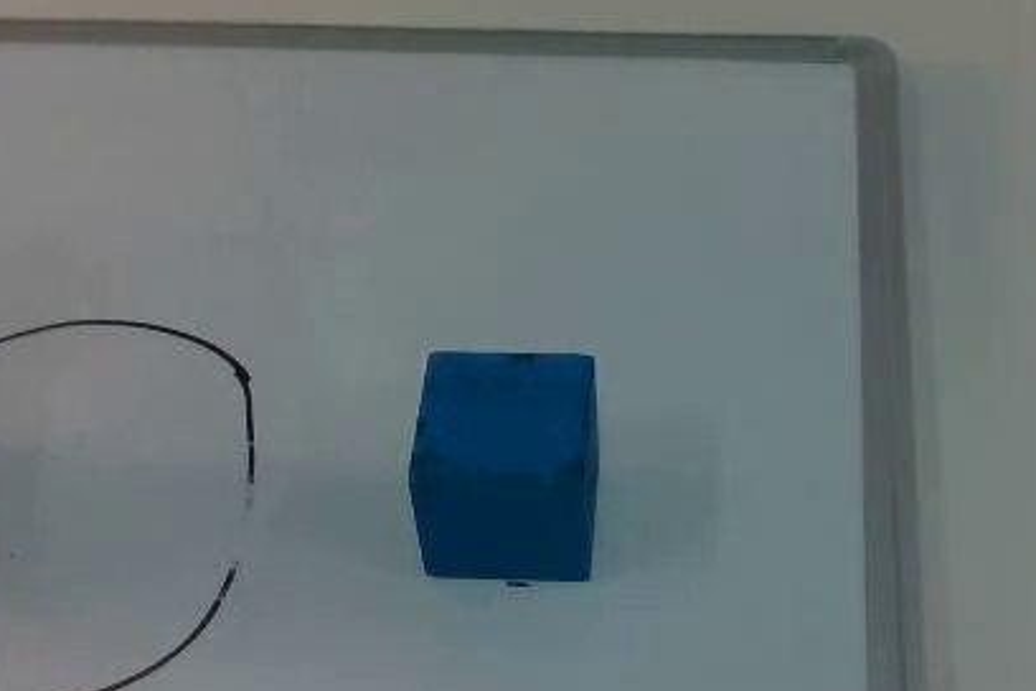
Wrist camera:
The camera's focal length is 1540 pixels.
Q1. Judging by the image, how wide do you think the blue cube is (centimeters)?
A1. About 5.2 centimeters.

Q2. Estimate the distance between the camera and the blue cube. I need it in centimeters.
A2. About 42.8 centimeters.

